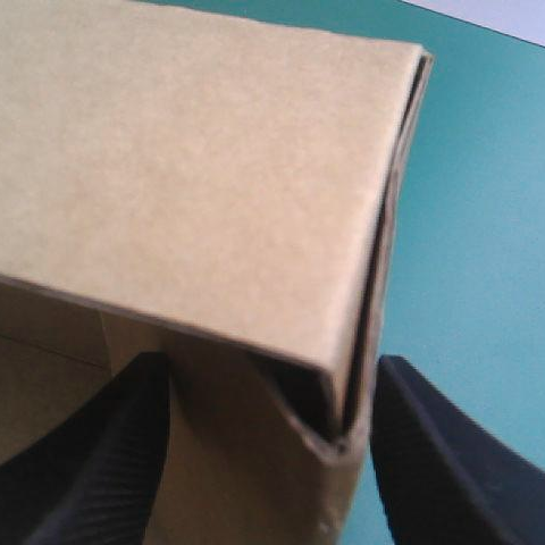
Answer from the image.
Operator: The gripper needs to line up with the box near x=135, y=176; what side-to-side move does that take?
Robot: It's 2.4 centimetres left.
